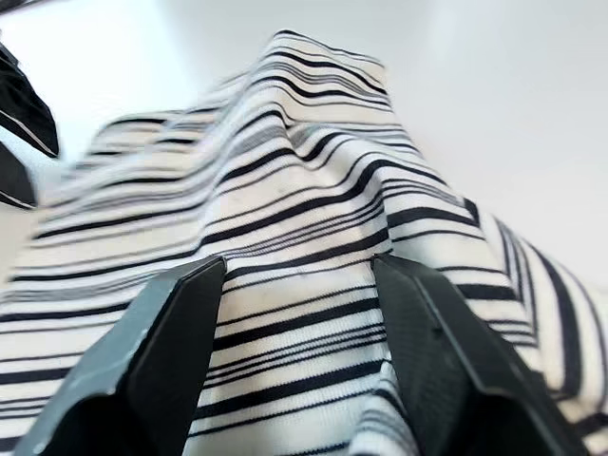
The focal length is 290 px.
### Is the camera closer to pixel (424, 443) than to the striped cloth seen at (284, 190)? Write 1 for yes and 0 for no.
1

